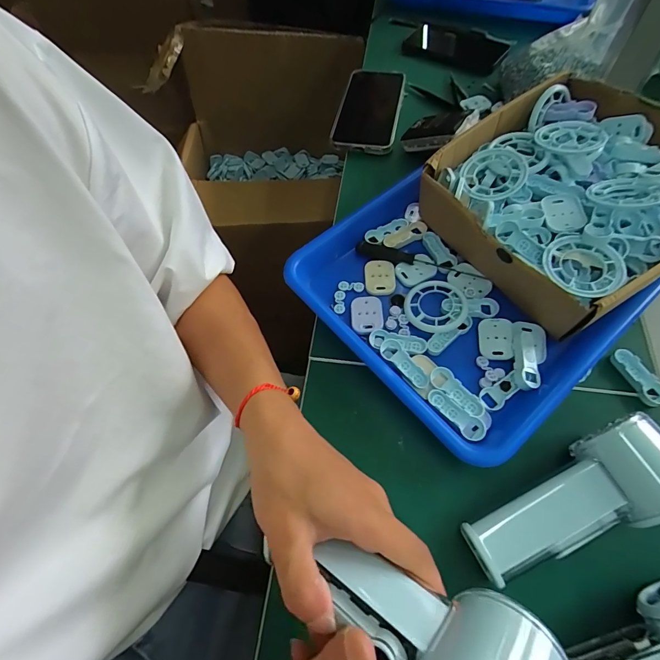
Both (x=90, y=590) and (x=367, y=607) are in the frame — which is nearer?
(x=367, y=607)

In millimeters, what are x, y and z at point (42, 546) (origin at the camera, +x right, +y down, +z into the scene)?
(-163, 123, 218)

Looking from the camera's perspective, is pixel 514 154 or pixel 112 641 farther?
pixel 514 154

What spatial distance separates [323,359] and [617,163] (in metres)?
0.314

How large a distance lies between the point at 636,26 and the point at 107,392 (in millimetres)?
625

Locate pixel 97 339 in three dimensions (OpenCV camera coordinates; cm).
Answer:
(-13.5, 0.6, 22.3)

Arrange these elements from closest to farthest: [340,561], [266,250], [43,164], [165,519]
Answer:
[43,164]
[340,561]
[165,519]
[266,250]

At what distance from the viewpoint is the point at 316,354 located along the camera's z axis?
1.142ft

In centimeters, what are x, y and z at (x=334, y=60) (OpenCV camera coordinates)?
(1.0, -50.2, 69.7)

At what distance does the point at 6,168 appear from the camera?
16.9 centimetres

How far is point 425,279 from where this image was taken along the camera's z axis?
37.2cm

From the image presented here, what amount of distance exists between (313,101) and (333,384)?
691mm

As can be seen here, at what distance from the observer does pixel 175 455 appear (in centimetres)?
29.8

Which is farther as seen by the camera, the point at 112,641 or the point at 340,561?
the point at 112,641

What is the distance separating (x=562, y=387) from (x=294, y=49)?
2.453ft

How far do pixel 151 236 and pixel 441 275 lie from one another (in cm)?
25.7

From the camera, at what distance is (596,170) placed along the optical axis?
335 mm

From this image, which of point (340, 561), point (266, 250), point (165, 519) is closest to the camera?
point (340, 561)

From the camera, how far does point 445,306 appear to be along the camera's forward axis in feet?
1.152

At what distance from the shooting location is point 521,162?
1.104 ft

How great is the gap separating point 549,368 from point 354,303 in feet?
0.579

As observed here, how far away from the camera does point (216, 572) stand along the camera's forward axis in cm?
31.8

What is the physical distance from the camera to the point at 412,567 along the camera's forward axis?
20.3 centimetres
